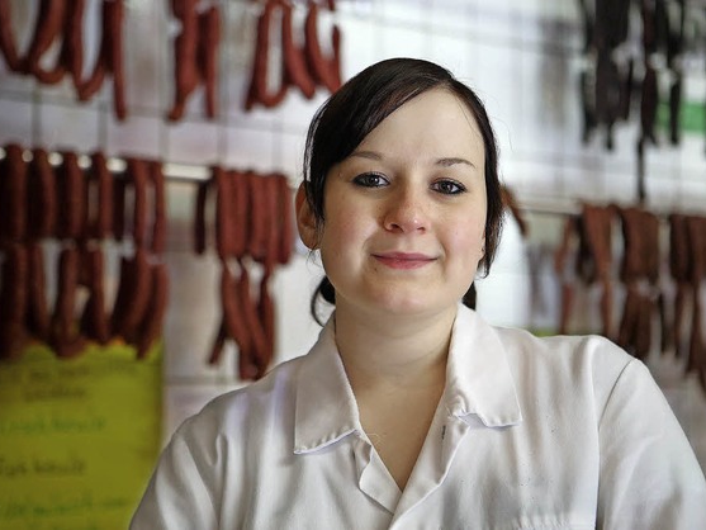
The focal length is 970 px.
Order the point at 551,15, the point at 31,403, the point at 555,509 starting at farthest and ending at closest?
the point at 551,15 > the point at 31,403 > the point at 555,509

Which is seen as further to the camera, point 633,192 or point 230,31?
point 633,192

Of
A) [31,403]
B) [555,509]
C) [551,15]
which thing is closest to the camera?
[555,509]

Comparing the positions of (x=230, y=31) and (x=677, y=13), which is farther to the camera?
(x=677, y=13)

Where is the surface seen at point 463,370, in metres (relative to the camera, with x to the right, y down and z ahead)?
(0.16, 0.15, 1.41)

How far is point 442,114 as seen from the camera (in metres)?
1.29

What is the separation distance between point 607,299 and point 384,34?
3.82 ft

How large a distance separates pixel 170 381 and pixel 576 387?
180 centimetres

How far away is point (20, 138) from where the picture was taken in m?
2.77

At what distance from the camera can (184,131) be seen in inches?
118

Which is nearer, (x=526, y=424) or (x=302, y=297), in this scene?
(x=526, y=424)

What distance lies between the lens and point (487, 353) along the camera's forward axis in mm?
1455

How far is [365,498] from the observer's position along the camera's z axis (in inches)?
52.7

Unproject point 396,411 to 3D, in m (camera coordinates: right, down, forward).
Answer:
(0.06, 0.21, 1.42)

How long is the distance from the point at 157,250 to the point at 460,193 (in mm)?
1417

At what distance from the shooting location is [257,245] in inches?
103

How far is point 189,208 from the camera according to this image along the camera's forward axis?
9.79 feet

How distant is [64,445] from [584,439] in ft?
6.11

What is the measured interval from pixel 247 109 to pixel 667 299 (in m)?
1.86

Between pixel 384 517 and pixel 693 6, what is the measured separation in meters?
3.10

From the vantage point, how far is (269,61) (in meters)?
2.85

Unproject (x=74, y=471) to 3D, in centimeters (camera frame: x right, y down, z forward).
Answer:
(-80, 59, 277)

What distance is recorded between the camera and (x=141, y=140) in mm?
2934
